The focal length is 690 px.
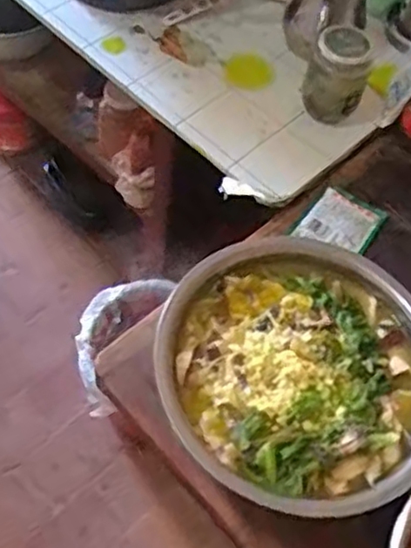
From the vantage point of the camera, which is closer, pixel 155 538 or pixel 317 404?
pixel 317 404

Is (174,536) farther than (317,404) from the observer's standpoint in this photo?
Yes

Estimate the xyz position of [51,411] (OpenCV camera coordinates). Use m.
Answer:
(-0.312, 0.276, 1.419)

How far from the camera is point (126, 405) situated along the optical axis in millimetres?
755

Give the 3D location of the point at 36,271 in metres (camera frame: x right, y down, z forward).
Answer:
(-0.394, -0.008, 1.594)

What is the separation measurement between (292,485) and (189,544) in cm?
77.4

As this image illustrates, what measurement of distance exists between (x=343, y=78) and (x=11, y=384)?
36.93 inches

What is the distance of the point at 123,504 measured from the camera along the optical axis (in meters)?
1.36

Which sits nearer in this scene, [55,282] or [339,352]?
[339,352]

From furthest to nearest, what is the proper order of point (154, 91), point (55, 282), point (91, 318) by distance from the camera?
point (55, 282) > point (91, 318) > point (154, 91)

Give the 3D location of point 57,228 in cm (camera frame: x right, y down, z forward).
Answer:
(-35.3, -10.9, 162.7)

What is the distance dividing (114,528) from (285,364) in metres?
0.82

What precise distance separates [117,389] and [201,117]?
407mm

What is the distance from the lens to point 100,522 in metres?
1.35

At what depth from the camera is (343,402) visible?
2.197 ft

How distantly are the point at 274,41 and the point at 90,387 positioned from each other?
0.66 metres

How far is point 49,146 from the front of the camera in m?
1.67

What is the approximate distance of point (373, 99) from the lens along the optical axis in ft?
3.24

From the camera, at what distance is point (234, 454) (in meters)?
0.64

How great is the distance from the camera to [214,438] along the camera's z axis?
64.8cm

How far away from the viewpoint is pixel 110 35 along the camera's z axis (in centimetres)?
102.3

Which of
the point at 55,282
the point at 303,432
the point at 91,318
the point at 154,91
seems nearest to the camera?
the point at 303,432

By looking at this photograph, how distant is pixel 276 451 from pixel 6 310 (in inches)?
40.83
